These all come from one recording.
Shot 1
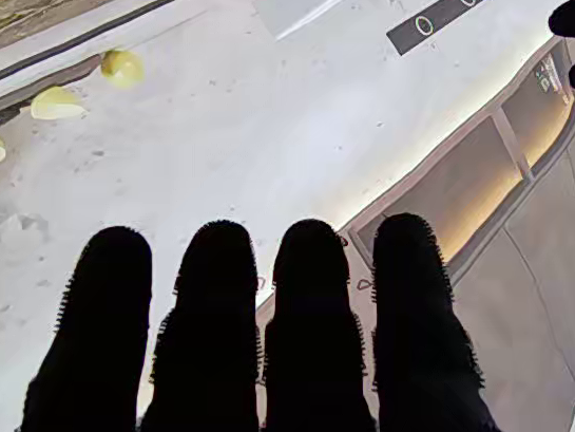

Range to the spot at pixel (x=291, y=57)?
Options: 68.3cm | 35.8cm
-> 68.3cm
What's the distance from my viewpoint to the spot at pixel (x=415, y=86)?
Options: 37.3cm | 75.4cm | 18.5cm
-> 75.4cm
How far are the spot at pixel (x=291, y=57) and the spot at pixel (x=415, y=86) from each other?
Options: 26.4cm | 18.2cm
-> 18.2cm
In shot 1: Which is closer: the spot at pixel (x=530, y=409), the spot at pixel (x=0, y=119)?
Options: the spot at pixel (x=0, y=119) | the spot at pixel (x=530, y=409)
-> the spot at pixel (x=0, y=119)
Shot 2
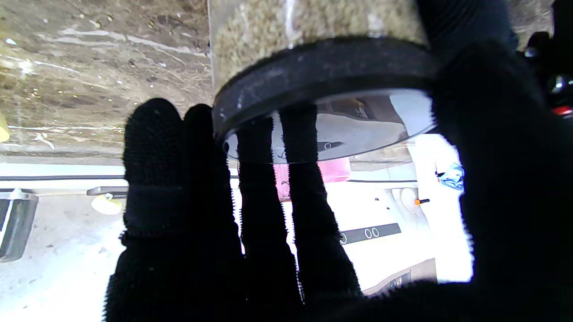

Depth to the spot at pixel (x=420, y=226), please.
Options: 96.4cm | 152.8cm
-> 96.4cm
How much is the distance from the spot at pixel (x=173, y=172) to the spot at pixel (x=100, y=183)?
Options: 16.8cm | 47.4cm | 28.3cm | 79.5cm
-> 47.4cm
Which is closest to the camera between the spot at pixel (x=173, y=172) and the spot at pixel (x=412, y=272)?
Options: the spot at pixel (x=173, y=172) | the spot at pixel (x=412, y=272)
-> the spot at pixel (x=173, y=172)
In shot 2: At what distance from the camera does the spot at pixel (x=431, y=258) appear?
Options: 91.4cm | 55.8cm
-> 91.4cm
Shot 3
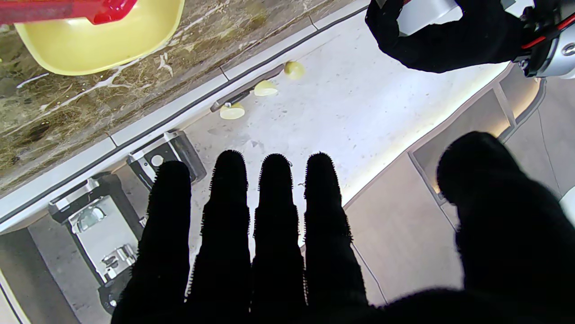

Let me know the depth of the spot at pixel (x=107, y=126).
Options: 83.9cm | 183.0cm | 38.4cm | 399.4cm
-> 38.4cm
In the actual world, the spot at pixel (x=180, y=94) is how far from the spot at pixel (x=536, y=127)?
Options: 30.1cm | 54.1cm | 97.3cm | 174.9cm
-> 97.3cm
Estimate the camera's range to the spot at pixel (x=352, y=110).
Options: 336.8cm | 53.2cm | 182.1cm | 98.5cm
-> 53.2cm
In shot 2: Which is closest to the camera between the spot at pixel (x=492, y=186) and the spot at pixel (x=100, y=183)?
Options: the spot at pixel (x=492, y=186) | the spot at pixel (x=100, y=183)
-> the spot at pixel (x=492, y=186)
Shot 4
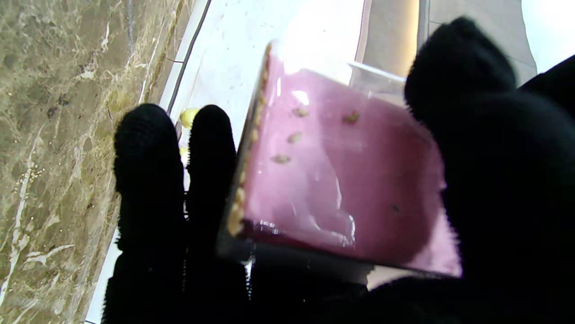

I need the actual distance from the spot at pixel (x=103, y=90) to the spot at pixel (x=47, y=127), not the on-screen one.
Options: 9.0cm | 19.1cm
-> 9.0cm
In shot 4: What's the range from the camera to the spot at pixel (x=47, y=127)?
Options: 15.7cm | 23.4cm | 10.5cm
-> 23.4cm
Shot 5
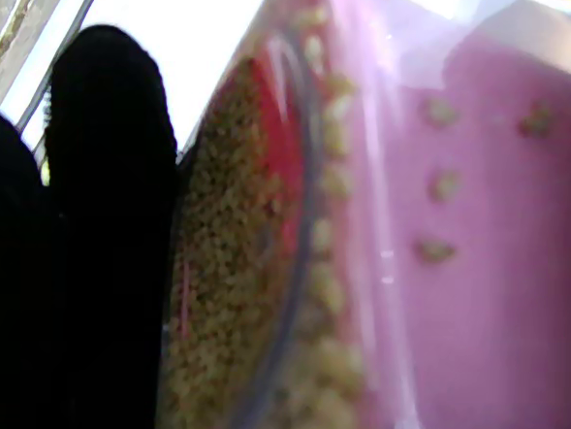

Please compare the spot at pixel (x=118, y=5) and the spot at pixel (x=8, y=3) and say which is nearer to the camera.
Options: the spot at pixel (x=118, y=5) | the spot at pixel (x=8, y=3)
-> the spot at pixel (x=8, y=3)
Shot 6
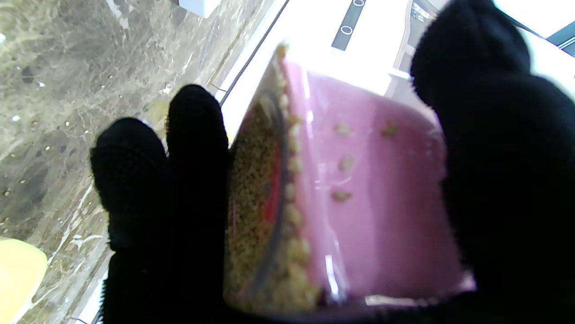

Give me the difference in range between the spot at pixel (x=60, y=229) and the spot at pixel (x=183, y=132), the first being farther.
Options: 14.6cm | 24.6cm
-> 14.6cm
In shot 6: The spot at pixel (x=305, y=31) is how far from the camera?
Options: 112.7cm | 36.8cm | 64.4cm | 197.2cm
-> 64.4cm
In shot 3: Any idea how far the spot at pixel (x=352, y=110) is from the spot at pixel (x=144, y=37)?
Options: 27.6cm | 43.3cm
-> 43.3cm
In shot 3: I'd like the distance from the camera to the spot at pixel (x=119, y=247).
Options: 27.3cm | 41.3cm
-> 41.3cm
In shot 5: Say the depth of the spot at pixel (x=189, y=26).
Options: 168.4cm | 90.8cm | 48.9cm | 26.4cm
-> 48.9cm
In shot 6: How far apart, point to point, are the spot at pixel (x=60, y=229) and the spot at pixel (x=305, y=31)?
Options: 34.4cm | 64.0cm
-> 64.0cm
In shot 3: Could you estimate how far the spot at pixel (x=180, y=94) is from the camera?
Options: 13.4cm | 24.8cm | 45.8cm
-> 45.8cm
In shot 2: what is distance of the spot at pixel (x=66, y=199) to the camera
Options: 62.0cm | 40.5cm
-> 40.5cm
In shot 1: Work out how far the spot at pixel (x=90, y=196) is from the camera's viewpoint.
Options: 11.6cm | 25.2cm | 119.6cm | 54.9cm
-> 54.9cm
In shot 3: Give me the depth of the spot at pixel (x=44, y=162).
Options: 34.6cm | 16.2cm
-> 34.6cm
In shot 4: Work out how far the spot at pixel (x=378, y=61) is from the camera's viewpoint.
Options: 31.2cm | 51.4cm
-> 51.4cm
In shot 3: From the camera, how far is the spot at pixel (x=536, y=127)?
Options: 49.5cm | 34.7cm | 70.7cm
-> 70.7cm
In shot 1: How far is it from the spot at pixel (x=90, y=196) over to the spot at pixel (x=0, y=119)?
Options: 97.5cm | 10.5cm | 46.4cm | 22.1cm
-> 10.5cm
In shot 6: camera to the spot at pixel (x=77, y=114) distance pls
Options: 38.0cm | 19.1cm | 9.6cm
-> 19.1cm
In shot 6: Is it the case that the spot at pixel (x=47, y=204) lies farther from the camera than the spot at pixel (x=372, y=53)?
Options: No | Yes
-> No
